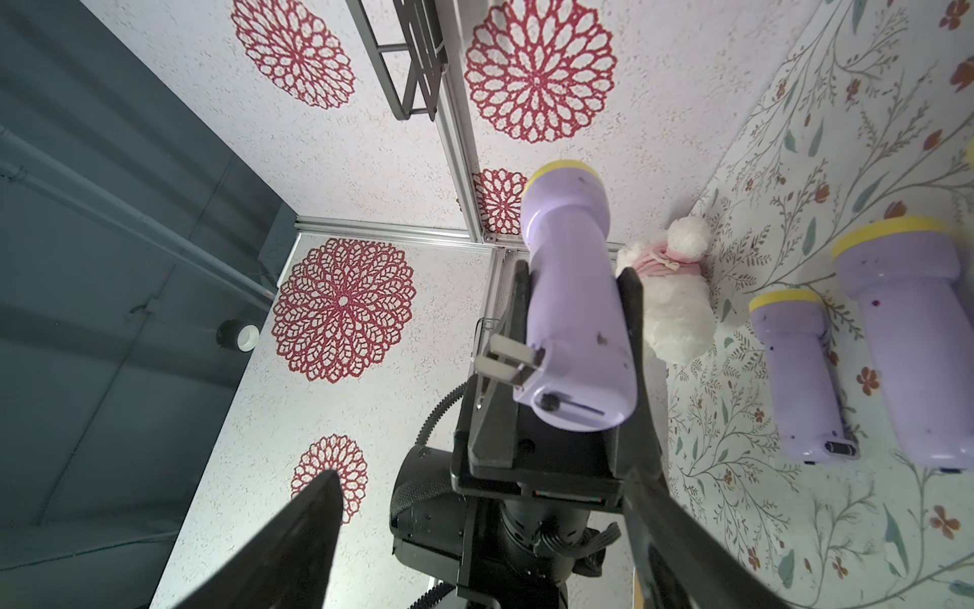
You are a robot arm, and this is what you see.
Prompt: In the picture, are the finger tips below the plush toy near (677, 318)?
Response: Yes.

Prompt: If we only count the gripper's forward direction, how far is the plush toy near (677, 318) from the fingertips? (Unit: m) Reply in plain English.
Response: Measured along the approach axis, the fingertips are short of the plush toy near (677, 318) by 0.27 m.

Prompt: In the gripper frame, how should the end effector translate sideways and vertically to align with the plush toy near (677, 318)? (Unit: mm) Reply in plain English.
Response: To line the gripper up with the plush toy near (677, 318) in its own frame, it should move 214 mm right and 99 mm down.

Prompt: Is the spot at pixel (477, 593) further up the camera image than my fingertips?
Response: No.

